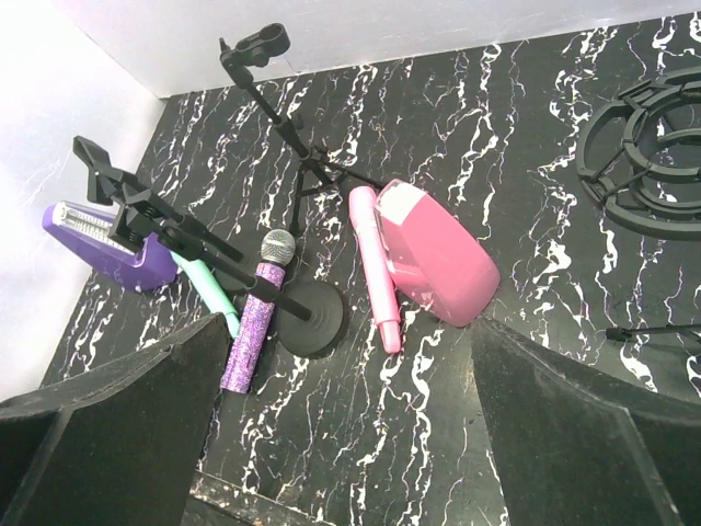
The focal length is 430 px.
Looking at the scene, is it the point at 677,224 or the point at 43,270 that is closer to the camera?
the point at 677,224

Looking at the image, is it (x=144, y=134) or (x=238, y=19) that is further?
(x=144, y=134)

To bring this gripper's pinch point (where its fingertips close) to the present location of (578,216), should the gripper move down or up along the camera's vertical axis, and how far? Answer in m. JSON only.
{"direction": "up", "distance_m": 0.080}

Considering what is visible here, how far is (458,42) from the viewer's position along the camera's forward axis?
2.227 ft

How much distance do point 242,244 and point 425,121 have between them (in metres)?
0.353

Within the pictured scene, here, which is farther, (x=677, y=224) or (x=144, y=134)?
(x=144, y=134)

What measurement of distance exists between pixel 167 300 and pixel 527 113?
2.093 ft

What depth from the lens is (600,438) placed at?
0.070 metres

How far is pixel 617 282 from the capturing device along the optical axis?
463 mm

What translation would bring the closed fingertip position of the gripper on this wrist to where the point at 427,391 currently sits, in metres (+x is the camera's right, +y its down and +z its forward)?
(0.091, 0.125, 0.351)

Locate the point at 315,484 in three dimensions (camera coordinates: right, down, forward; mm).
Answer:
(-42, 260, 511)

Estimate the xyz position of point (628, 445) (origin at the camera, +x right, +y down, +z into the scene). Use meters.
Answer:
(0.041, 0.027, 0.063)

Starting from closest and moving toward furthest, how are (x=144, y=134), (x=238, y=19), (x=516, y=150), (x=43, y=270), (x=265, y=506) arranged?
(x=265, y=506) → (x=516, y=150) → (x=238, y=19) → (x=43, y=270) → (x=144, y=134)

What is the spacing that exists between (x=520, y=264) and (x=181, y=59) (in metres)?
0.785

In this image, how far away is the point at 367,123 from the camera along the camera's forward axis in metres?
0.705

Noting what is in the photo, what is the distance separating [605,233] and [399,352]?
0.275 metres

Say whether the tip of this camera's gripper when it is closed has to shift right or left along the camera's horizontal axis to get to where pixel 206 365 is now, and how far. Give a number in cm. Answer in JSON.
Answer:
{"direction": "left", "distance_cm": 4.2}

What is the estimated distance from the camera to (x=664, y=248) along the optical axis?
457 millimetres

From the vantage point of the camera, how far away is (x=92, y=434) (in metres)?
0.073

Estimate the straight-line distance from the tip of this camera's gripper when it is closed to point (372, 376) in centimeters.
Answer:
40.3

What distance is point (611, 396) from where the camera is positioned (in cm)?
7.7

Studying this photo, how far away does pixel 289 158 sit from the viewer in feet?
2.450

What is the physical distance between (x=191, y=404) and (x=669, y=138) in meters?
0.596

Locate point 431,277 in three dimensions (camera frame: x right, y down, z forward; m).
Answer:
(0.080, 0.010, 0.430)

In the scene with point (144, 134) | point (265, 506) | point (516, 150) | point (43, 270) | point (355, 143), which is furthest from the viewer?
point (144, 134)

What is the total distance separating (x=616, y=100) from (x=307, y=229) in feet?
1.489

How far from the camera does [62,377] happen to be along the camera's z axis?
769 millimetres
